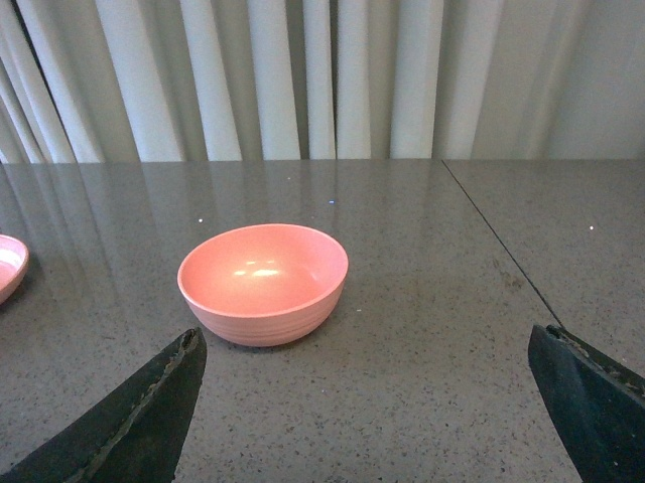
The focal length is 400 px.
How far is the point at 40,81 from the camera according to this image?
26.02 inches

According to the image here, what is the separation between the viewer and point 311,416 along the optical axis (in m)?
0.265

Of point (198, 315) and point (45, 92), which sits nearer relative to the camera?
point (198, 315)

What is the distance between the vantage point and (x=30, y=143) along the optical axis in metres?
0.721

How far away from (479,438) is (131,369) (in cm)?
24.9

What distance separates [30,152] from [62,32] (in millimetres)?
228

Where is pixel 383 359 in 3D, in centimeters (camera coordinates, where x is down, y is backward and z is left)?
(8.7, -30.7, -4.6)

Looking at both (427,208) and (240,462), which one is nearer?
(240,462)

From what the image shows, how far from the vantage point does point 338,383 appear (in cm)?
28.8

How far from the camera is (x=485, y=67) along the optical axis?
2.136ft

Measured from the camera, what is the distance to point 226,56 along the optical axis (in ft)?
2.151

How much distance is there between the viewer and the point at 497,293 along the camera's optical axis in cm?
37.7

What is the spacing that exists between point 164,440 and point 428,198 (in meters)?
0.533

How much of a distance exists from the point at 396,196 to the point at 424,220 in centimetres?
7.9

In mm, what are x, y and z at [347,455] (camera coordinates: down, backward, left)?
(126, -241, -15)

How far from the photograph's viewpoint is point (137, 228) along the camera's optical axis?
0.503 meters

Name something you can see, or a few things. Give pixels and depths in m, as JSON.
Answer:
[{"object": "bowl", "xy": [264, 283], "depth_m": 0.388}]

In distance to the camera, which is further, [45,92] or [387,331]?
[45,92]
